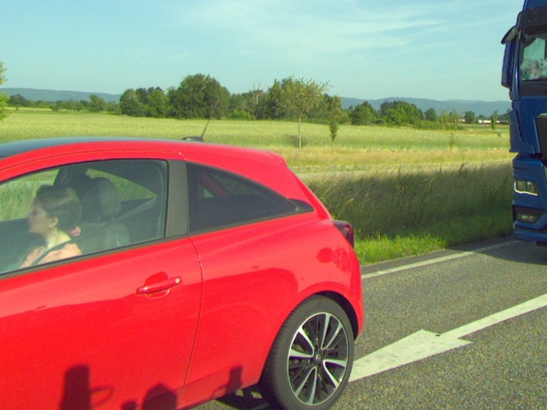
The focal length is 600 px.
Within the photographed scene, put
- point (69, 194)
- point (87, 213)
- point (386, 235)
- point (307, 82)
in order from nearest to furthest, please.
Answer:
point (69, 194)
point (87, 213)
point (386, 235)
point (307, 82)

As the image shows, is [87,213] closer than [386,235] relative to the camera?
Yes

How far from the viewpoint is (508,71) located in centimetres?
790

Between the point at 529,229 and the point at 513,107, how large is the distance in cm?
152

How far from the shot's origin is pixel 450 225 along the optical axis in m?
10.5

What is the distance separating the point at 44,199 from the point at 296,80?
99.0 feet

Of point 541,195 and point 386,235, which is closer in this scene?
point 541,195

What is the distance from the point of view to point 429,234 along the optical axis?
8799 millimetres

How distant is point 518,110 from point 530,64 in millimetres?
576

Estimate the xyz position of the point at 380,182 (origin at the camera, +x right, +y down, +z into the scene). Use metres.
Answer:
(3.03, -0.63, 16.97)

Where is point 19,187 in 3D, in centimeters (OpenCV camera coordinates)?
(-102, -7, 247)

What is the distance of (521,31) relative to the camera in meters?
7.57

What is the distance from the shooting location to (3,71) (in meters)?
25.4

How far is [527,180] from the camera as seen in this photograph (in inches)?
306

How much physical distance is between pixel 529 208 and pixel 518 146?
770 mm

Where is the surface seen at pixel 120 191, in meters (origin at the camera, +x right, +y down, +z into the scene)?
(-0.74, -0.07, 2.95)

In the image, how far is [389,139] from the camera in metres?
57.6

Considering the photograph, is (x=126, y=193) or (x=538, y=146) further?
(x=538, y=146)

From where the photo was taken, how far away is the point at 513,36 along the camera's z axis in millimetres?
7828

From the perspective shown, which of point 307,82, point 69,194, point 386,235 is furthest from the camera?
point 307,82

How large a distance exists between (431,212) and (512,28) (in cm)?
526

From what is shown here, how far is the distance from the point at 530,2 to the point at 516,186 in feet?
7.58

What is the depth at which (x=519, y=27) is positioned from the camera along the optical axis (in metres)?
7.38
